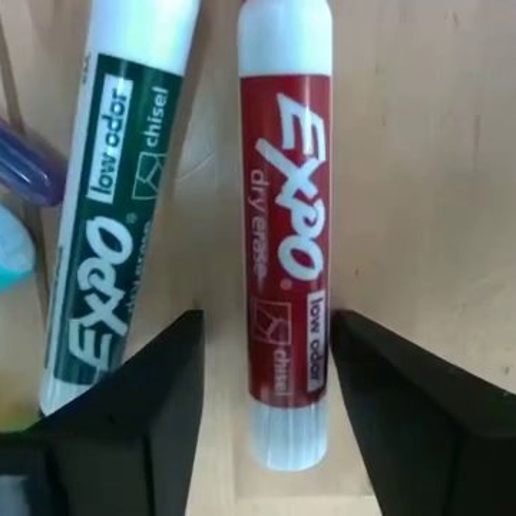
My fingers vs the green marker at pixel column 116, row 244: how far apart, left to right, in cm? Should be 3.3 centimetres left.
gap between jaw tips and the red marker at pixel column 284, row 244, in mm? The gap is 31 millimetres.
